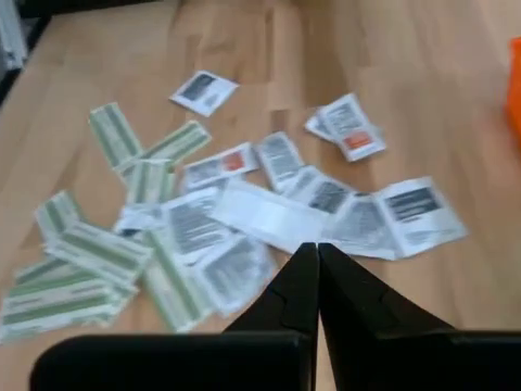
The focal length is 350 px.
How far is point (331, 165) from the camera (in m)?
0.299
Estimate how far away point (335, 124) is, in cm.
31.5
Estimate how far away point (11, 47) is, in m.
0.434
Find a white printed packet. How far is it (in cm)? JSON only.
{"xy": [207, 90], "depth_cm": 36.7}
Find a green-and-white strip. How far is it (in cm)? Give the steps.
Location: (121, 146)
Edges: (99, 144), (130, 127)
Size in pixels = sqrt((130 - 99)^2 + (144 - 127)^2) = 35 px
Real size: about 3.4 cm
Distance from the camera = focal length * real size / size in pixels = 350 * 3.4 / 35 = 34.0 cm
